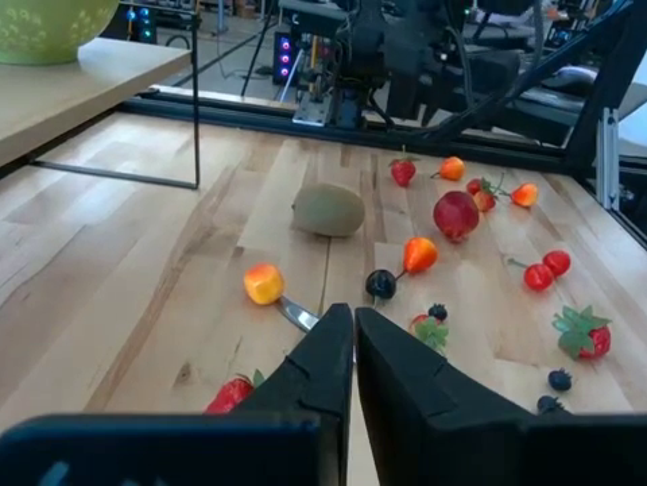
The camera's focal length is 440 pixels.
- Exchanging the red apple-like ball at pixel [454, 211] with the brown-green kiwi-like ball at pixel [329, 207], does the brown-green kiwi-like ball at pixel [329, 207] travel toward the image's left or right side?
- Right.
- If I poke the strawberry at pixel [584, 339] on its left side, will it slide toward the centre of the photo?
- No.
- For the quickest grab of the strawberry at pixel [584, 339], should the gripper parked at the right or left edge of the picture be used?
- Right.
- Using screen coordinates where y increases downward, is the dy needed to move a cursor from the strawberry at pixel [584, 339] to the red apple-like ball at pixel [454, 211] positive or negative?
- Negative.
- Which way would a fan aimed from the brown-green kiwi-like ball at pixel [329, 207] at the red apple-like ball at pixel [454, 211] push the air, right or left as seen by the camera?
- Right.
